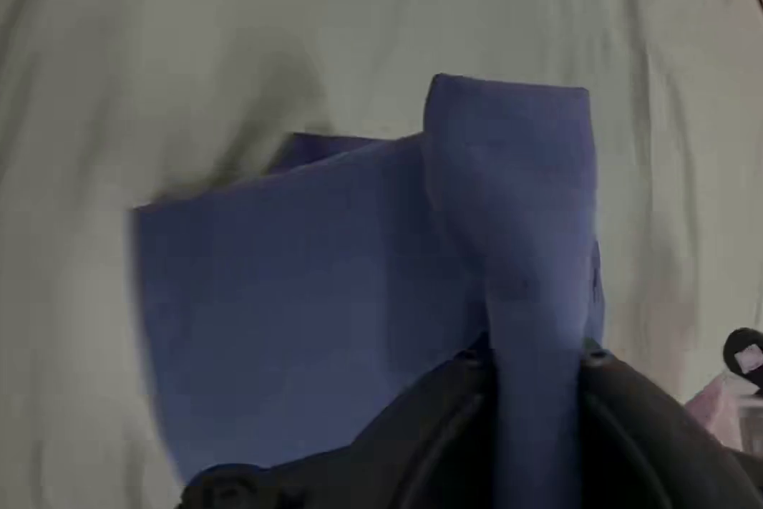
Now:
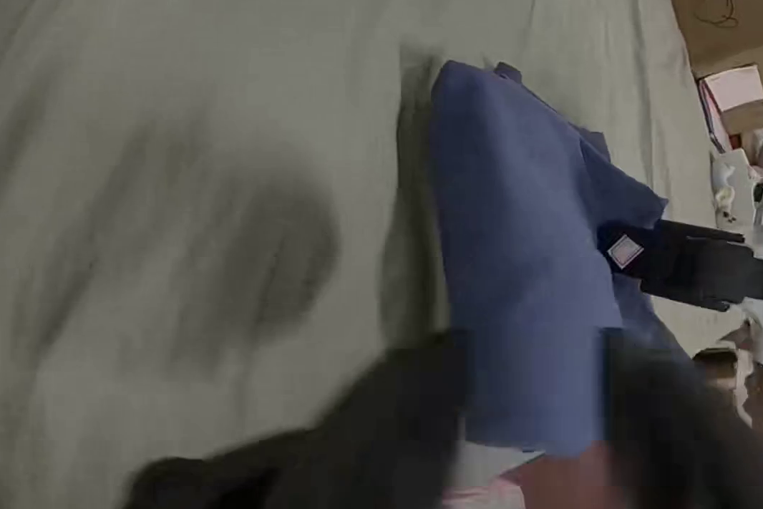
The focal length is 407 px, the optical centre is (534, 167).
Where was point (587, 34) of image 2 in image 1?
[523, 3]
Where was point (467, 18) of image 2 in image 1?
[281, 90]
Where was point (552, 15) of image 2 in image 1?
[446, 6]
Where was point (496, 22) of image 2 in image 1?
[330, 70]
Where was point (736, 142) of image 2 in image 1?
out of view
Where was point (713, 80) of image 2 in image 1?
out of view
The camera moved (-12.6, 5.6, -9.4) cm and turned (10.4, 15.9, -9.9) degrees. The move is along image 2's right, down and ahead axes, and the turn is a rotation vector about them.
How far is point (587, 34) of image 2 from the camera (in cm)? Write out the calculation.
Same point in image 1: (523, 3)
Lens distortion: too large to triangulate
Depth by eye ≈ 39.1 cm
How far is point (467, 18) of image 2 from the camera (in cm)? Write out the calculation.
Same point in image 1: (281, 90)
Lens distortion: too large to triangulate
Depth by eye ≈ 23.8 cm
